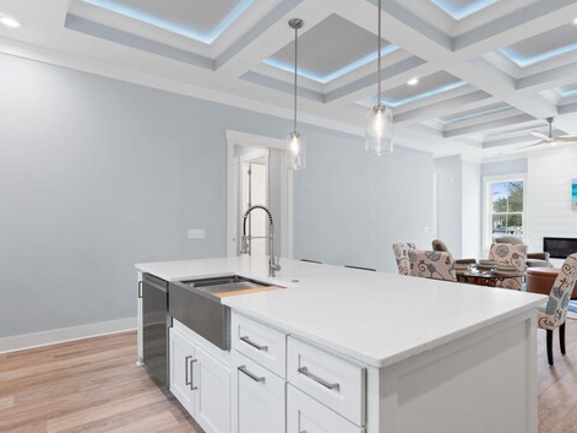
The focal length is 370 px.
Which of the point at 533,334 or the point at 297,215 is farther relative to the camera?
the point at 297,215

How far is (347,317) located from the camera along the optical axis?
138cm

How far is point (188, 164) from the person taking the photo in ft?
14.4

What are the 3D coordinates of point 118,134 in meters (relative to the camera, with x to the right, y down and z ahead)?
(-1.76, -0.84, 3.97)

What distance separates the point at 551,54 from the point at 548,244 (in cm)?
506

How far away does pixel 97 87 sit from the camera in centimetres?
386

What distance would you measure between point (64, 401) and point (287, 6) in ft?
10.5

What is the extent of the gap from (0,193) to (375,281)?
3331 millimetres

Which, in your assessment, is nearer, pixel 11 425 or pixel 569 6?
pixel 11 425

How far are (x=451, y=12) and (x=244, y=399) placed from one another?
11.1ft

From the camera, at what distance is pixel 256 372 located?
1490 millimetres

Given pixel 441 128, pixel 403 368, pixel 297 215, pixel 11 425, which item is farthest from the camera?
pixel 441 128

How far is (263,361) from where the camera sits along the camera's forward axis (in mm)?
1448

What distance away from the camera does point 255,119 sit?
16.3 feet

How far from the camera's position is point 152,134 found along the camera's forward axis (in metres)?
4.16

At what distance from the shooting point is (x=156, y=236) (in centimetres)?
415

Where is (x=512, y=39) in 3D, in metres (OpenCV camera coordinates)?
(1.92, -1.50, 3.12)

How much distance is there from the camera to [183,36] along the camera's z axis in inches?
143

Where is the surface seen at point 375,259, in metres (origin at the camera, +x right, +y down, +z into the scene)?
(1.54, 0.77, 6.40)

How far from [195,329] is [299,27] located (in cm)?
247

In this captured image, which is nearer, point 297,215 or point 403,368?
point 403,368

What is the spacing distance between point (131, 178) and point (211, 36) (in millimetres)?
1660

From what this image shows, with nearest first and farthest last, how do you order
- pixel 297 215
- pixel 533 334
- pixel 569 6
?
pixel 533 334
pixel 569 6
pixel 297 215
